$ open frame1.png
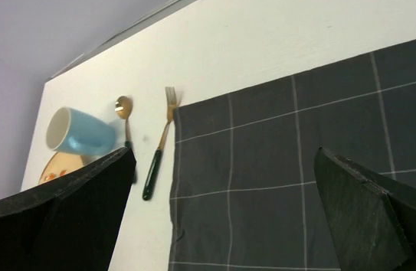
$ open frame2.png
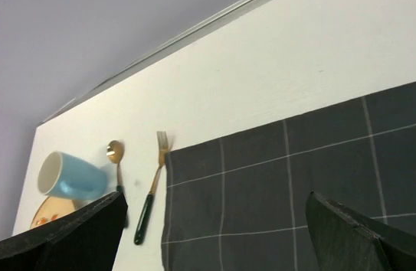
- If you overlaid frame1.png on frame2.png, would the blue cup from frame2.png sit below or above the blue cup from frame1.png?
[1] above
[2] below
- [2]
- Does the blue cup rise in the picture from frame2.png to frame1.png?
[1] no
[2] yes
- [2]
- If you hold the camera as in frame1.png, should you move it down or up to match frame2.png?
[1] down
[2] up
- [2]
